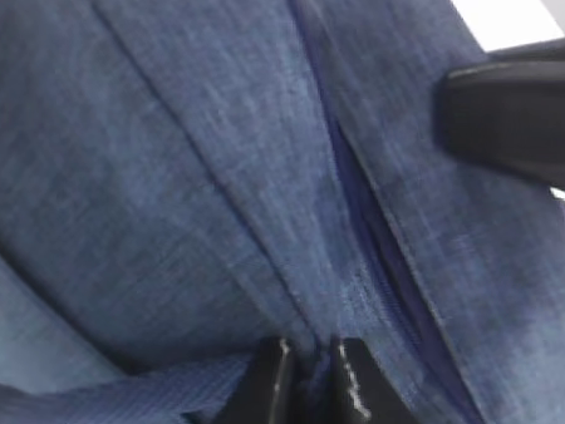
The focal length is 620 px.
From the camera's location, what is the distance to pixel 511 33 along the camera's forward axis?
21.10 inches

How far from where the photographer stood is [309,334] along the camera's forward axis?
0.106 m

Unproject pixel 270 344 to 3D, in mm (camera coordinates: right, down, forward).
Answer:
(-2, 24, 113)

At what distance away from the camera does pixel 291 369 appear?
0.337ft

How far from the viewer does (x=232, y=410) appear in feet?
0.294

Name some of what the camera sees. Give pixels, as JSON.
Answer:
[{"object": "loop handle", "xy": [11, 404]}]

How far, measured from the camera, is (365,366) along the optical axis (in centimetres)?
10.1

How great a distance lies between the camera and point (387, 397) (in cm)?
9.2

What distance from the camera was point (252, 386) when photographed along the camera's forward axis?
0.096m

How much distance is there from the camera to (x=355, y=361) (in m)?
0.103
